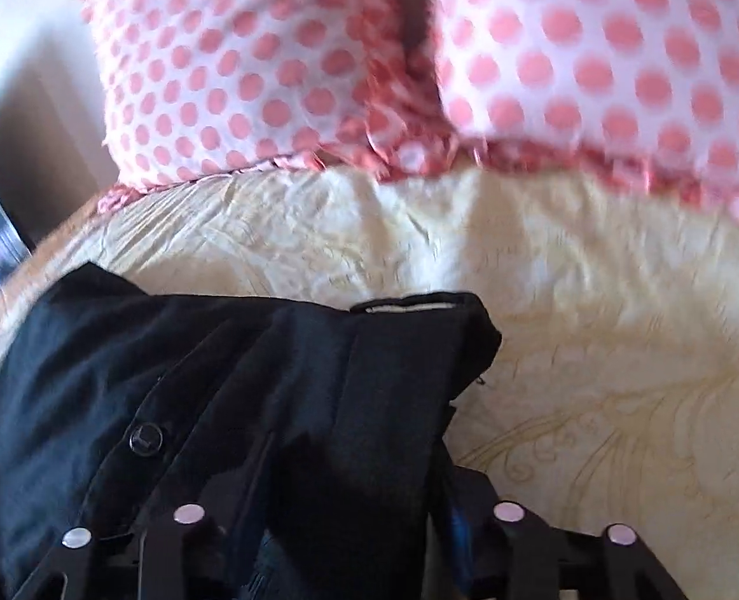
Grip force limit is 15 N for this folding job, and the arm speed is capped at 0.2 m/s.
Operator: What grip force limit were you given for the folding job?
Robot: The grip force limit is 15 N.
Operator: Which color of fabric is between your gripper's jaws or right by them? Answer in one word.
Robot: Black
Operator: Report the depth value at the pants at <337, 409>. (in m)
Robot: 0.118
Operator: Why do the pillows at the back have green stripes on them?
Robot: They don't have green stripes; they have pink polka dots on white.
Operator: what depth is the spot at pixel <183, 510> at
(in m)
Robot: 0.070
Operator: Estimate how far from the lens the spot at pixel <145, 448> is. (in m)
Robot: 0.121
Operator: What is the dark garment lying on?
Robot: On the cream bedspread
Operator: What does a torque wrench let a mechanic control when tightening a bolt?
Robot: It lets the mechanic control how much torque is applied to the bolt.
